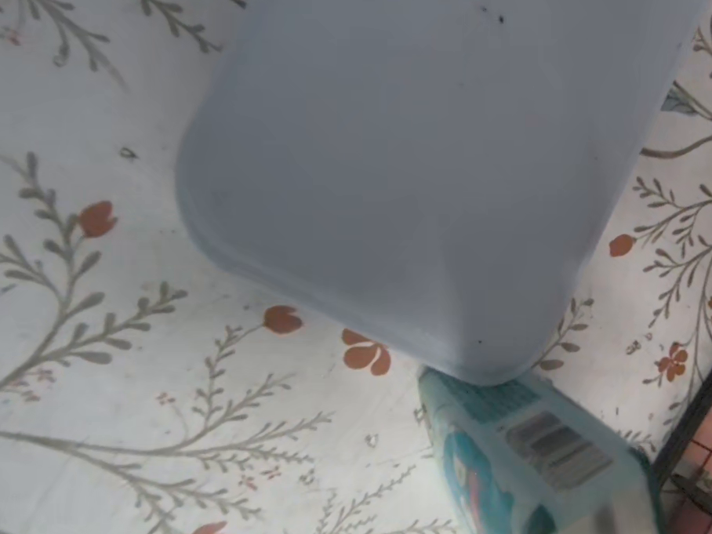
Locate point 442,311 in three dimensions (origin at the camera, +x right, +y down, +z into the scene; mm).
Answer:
(20, 9, 117)

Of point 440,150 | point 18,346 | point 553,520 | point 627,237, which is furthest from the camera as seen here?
point 627,237

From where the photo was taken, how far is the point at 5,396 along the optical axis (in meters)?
0.133

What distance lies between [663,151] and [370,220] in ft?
0.356

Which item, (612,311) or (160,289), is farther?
(612,311)

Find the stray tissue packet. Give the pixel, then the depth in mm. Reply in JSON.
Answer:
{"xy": [546, 514], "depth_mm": 79}

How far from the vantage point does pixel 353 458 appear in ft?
0.482

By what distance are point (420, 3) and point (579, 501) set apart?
9.3 centimetres

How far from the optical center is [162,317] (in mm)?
136

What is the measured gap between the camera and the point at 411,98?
11.0 cm

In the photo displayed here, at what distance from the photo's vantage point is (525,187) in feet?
0.382

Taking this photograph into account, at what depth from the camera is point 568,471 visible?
0.084 metres

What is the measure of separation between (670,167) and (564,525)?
0.127 meters

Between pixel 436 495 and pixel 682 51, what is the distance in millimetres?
134

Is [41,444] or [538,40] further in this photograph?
[41,444]

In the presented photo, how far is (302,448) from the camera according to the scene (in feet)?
0.473

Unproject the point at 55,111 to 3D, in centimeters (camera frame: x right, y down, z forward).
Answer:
(-5.7, -2.9, 12.9)

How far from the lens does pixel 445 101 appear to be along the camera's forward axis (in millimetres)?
111
